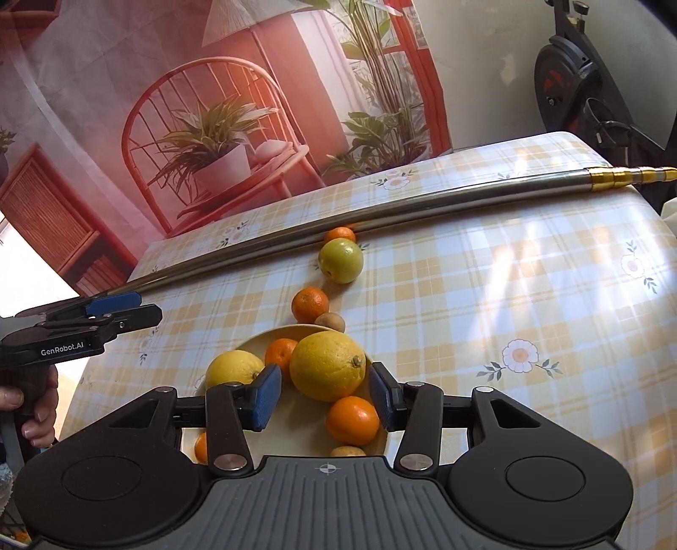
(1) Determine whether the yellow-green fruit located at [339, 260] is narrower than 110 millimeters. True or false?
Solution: true
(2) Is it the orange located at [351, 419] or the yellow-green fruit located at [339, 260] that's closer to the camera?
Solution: the orange
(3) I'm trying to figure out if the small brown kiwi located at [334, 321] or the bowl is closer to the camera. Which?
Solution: the bowl
